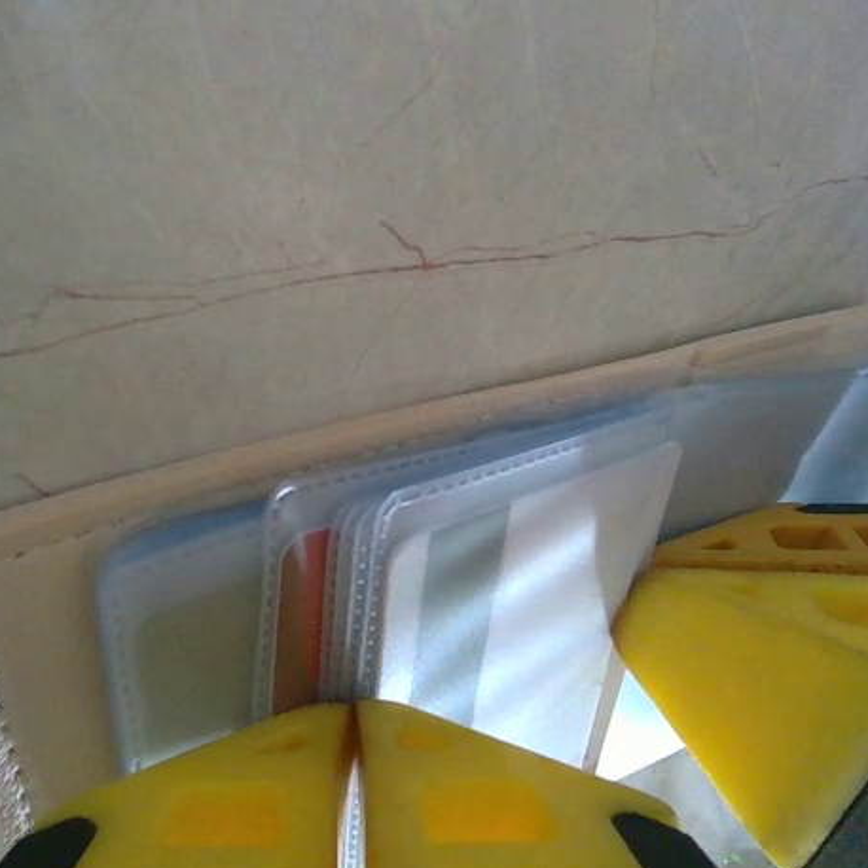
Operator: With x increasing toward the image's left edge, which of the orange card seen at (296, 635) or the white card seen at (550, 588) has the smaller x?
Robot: The white card.
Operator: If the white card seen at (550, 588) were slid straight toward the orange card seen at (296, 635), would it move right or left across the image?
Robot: Left.
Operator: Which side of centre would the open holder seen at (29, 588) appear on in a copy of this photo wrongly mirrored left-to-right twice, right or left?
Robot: Left.
